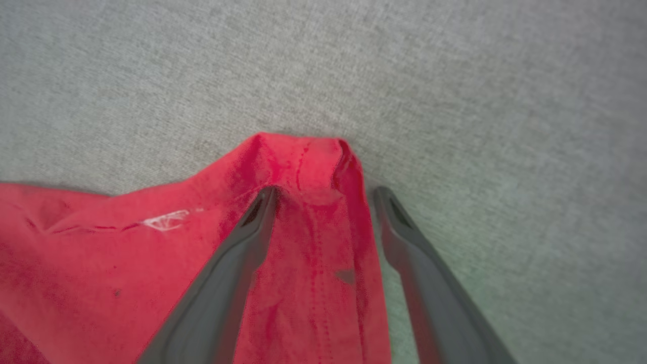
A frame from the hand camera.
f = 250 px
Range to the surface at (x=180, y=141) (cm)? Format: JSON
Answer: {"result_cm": 10.6}
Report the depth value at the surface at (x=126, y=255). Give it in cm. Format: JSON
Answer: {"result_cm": 10.9}
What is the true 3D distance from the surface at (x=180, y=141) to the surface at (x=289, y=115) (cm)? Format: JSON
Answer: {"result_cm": 5.0}
